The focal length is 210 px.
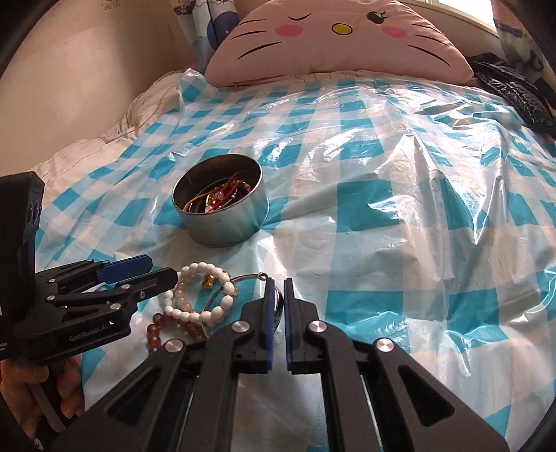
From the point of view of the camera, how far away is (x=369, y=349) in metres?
0.067

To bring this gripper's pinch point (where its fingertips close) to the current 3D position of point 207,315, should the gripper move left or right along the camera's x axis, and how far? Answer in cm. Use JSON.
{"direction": "left", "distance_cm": 5.3}

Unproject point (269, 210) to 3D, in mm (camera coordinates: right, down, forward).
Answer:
(-10, -23, 223)

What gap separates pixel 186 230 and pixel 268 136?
210 millimetres

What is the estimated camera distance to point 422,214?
0.504 feet

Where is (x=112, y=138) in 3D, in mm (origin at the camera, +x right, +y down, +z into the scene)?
(-605, -344, 539)

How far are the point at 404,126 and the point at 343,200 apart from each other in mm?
178

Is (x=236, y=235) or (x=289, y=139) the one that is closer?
(x=236, y=235)

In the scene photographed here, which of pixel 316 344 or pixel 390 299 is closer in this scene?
pixel 316 344

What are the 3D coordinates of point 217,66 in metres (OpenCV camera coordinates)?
(-0.251, -0.673, 0.642)

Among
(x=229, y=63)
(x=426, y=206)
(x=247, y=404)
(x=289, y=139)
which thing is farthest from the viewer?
(x=229, y=63)

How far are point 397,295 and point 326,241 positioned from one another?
7.4cm

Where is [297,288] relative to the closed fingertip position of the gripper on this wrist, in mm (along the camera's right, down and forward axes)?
(13, 6, 31)

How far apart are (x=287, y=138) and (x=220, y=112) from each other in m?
0.377

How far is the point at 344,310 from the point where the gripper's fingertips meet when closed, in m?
0.049

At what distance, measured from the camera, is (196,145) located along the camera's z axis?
0.387 metres

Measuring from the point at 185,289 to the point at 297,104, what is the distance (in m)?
0.498

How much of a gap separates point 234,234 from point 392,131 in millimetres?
261

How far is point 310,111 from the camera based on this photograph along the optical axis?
41.1 centimetres

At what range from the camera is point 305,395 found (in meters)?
0.093

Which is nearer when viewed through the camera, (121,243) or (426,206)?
(426,206)

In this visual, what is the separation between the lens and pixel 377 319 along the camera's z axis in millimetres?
124

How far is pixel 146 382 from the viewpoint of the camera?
0.047m

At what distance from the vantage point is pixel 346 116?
0.350 meters

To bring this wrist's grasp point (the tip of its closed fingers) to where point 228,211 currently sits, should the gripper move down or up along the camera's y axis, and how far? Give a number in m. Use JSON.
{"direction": "up", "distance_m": 0.055}

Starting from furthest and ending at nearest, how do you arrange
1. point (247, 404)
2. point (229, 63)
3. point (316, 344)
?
point (229, 63) → point (247, 404) → point (316, 344)

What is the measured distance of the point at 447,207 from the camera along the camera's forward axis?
0.148 metres
